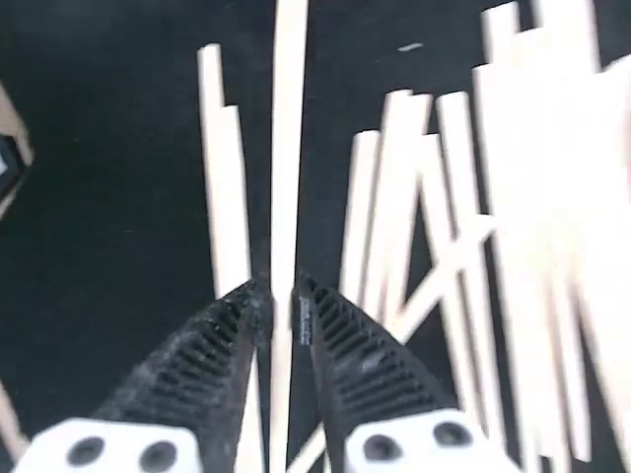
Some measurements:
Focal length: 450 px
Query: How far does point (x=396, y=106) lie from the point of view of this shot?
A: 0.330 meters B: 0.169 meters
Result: B: 0.169 meters
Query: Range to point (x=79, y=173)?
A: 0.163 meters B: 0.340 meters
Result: A: 0.163 meters
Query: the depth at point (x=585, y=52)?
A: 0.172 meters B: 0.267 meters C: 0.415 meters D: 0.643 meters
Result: A: 0.172 meters
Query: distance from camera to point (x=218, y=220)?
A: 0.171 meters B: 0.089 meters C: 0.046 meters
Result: A: 0.171 meters
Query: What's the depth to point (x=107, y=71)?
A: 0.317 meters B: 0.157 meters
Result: B: 0.157 meters
